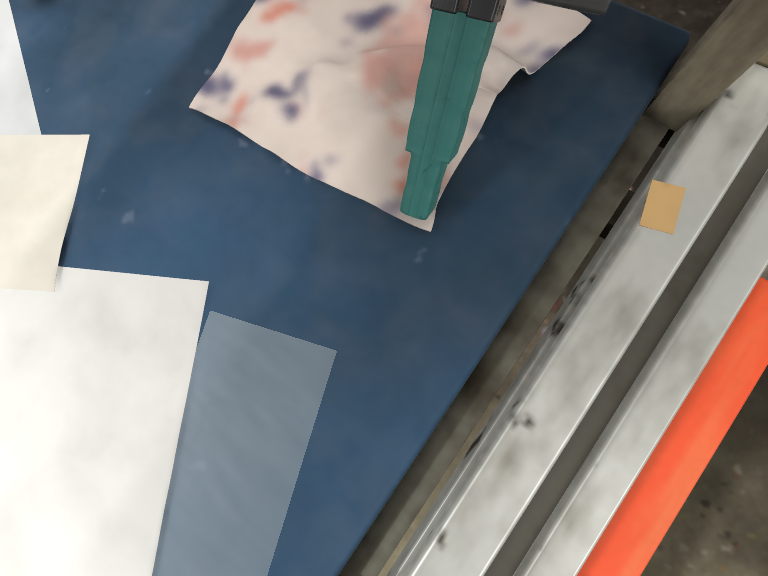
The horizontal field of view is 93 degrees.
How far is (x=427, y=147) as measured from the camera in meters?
0.230

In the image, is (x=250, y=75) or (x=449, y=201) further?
(x=250, y=75)

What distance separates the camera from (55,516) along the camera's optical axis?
28.0cm

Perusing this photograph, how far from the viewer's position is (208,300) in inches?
11.53

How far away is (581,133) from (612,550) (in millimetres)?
300

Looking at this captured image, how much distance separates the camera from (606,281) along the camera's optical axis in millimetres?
250

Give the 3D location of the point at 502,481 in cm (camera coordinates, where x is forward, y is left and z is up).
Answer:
(23.8, -7.8, -12.7)

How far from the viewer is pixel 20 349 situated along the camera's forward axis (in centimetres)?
30.9

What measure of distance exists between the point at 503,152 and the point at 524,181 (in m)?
0.028

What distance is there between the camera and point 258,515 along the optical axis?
260mm

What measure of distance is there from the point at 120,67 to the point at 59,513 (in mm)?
389

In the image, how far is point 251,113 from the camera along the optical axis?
1.018ft

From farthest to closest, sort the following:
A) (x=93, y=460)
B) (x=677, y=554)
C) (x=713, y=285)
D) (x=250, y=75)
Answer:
(x=677, y=554)
(x=250, y=75)
(x=93, y=460)
(x=713, y=285)

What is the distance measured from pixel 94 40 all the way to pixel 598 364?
1.737 feet

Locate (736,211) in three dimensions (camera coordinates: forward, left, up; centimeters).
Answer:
(26.0, -25.2, 5.5)

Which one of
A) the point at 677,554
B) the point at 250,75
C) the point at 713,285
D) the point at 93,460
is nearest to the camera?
the point at 713,285

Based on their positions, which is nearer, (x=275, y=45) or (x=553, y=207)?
(x=553, y=207)

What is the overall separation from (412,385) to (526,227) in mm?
142

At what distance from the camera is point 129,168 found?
325 mm

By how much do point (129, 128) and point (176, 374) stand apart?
230 millimetres

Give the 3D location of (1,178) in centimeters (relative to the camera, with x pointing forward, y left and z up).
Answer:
(34.1, 36.0, 10.3)

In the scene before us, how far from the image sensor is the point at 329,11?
1.055 ft

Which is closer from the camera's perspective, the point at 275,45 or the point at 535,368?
the point at 535,368
